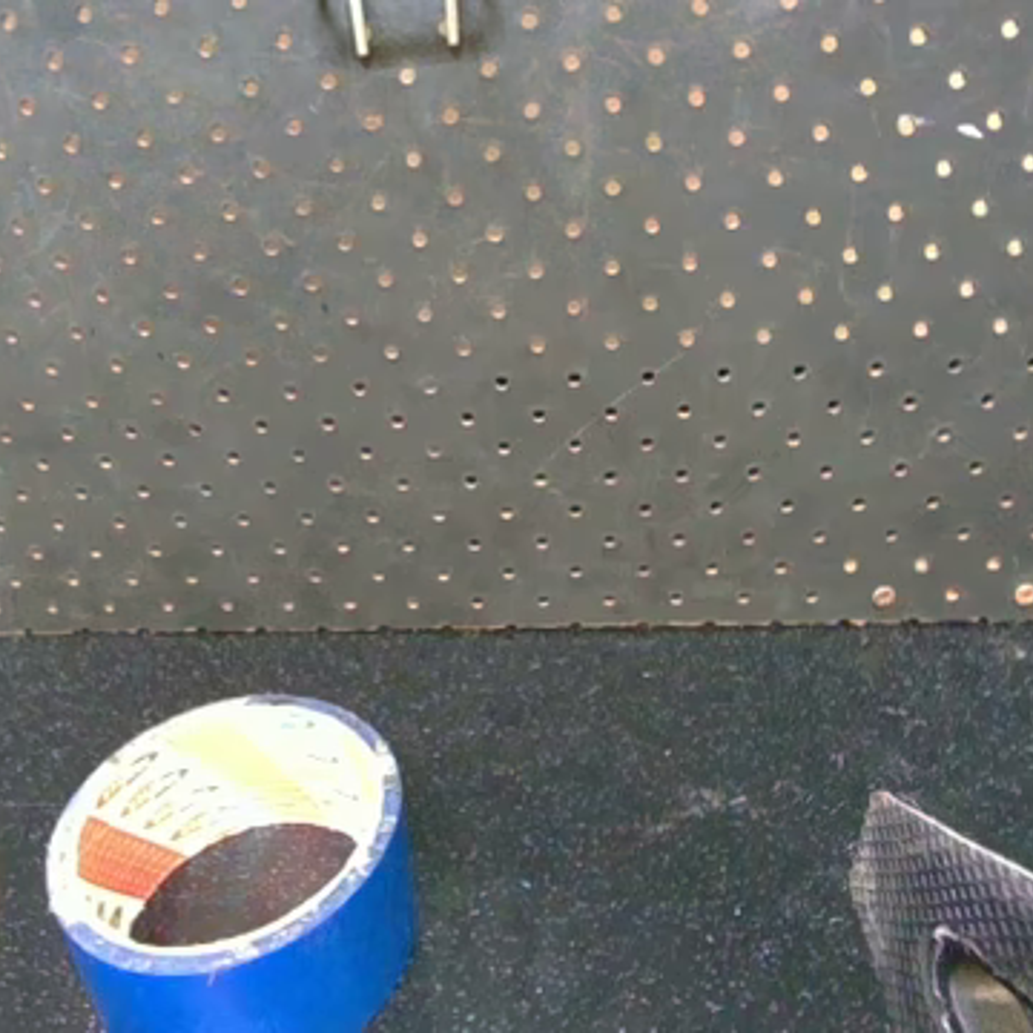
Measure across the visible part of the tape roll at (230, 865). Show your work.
Actual size ~ 8.9 cm
Edge pixels: (50, 863), (408, 863)
Apparent size = 408 - 50 = 358 px
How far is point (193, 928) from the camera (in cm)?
26.9
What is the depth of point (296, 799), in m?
0.29
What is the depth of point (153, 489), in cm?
36.6
